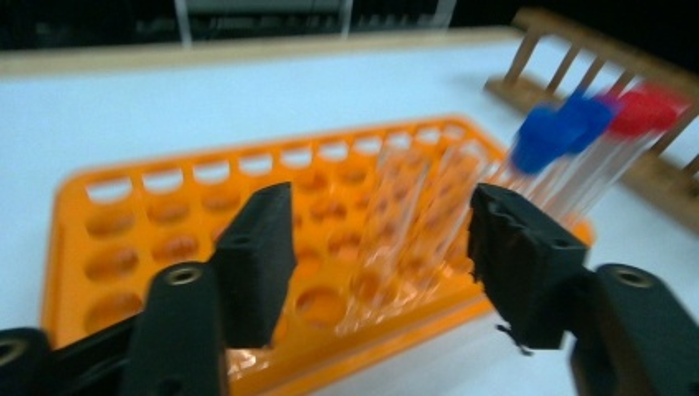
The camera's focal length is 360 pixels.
1. Check if the spot at pixel (x=264, y=73) is closer to camera than the capped tubes at pixel (x=594, y=124). Reply YES or NO.
NO
2. What's the camera depth reading for the spot at pixel (x=434, y=370)?
17.2cm
3. which is nearer, the spot at pixel (x=528, y=108) or the spot at pixel (x=617, y=167)
The spot at pixel (x=617, y=167)
4. Which has more distance from the camera: the spot at pixel (x=361, y=220) or the spot at pixel (x=289, y=70)?
The spot at pixel (x=289, y=70)
5. Give me the range from the camera to the spot at pixel (x=272, y=71).
36.9cm
